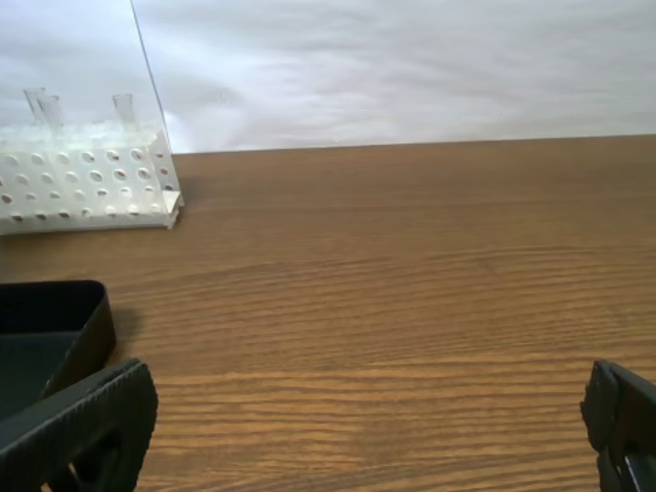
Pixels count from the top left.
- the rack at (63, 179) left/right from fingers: Left 29 cm.
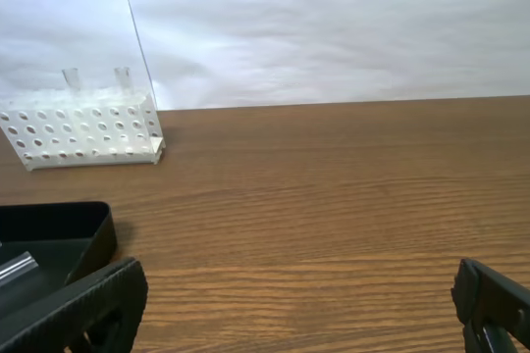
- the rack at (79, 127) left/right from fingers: Left 29 cm.
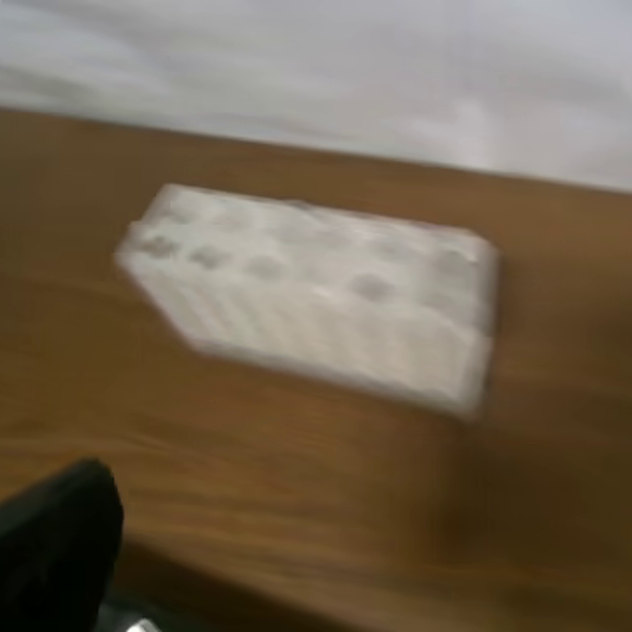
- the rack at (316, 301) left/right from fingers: Left 4 cm.
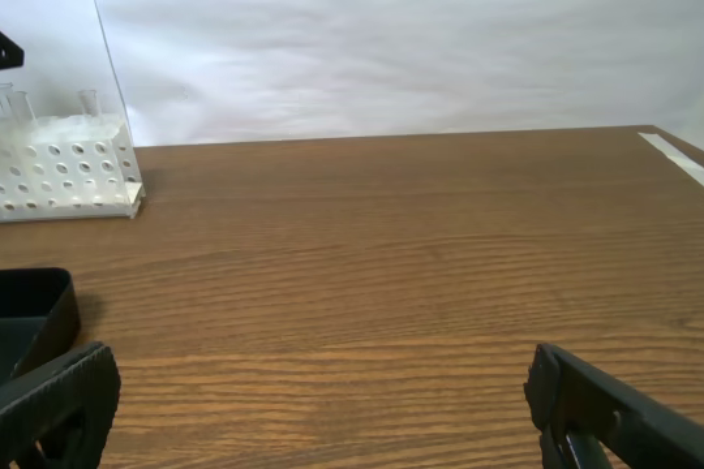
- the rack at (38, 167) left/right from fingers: Left 28 cm.
